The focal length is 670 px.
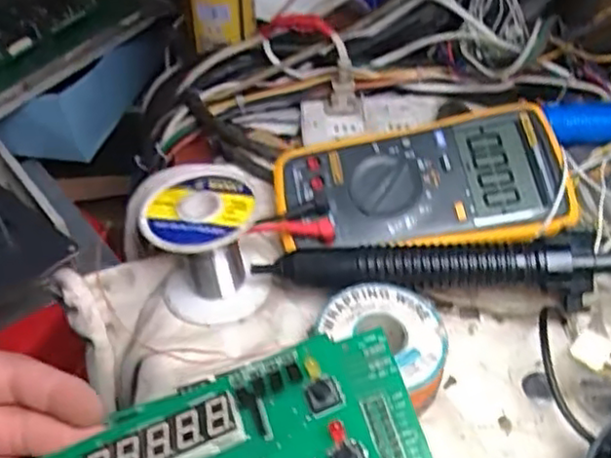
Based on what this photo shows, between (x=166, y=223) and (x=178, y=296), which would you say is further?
(x=178, y=296)

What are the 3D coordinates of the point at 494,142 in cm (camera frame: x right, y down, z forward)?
(11.9, -5.4, 41.9)

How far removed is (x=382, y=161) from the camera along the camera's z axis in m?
0.416

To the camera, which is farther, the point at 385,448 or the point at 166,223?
the point at 166,223

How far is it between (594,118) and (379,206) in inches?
6.99

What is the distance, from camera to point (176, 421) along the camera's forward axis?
270 mm

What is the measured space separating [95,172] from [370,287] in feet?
1.950

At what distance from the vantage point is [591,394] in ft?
1.144

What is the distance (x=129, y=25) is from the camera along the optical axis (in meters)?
0.792

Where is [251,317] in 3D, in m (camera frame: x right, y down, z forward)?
(-0.031, 0.051, 0.388)

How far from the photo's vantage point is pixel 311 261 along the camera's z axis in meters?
0.387

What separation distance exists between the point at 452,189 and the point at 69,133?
0.507 metres

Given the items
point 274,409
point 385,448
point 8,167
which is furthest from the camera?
point 8,167

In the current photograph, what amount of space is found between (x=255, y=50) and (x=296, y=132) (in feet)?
0.260

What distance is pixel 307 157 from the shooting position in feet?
1.409

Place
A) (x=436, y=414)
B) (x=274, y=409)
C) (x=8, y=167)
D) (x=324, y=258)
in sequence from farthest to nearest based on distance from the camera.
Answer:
(x=8, y=167) → (x=324, y=258) → (x=436, y=414) → (x=274, y=409)

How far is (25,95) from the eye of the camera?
72.2 cm

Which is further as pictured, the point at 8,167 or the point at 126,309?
the point at 8,167

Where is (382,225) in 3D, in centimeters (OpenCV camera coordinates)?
(4.6, -0.2, 39.8)

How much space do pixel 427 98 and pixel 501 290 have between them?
0.671ft

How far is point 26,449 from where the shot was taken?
292 millimetres

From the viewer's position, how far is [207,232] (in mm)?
357

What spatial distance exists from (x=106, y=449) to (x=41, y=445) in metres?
0.039
